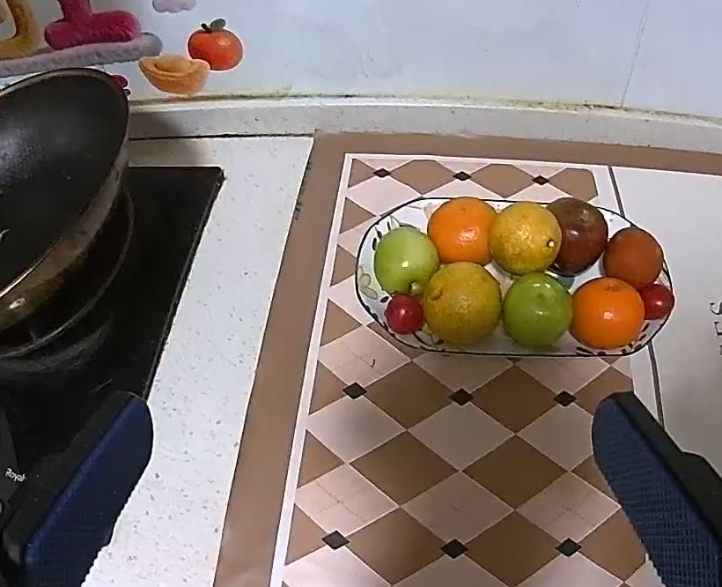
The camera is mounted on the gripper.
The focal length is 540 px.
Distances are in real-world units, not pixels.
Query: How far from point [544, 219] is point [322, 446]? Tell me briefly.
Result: Close to 24.2 centimetres.
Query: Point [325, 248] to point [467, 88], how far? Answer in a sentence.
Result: That's roughly 23.1 centimetres.
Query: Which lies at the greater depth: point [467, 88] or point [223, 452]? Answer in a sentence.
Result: That would be point [467, 88].
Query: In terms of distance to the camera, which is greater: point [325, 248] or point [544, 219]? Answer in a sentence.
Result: Point [325, 248] is farther.
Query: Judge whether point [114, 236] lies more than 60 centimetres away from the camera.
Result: no
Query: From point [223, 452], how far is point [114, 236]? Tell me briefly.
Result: Straight line: 20.9 centimetres.
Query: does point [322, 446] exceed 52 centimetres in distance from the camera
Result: no
